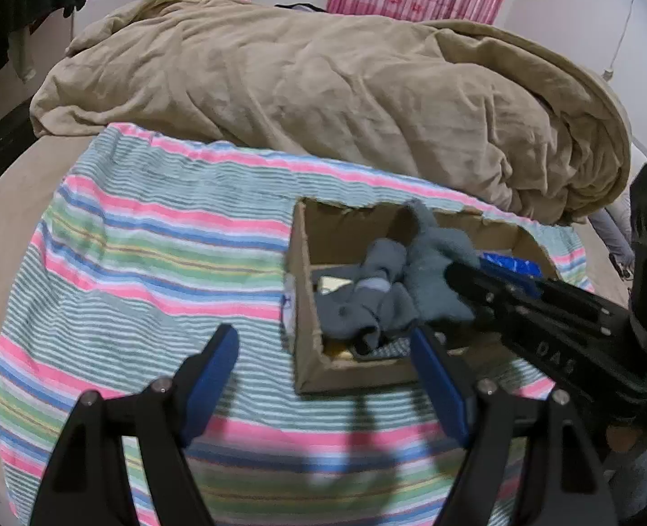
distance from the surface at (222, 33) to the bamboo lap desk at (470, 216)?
I don't see any bamboo lap desk in this image.
